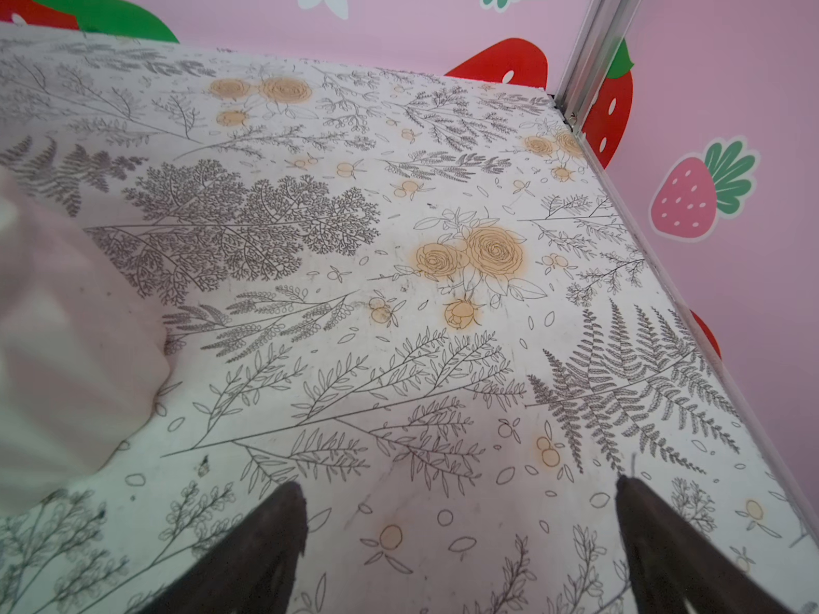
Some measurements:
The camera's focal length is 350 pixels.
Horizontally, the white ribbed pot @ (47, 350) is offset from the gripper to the left.
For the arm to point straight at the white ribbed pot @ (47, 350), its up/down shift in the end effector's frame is 3.0 cm up.
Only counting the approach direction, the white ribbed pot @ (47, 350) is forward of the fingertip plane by 2.4 cm.
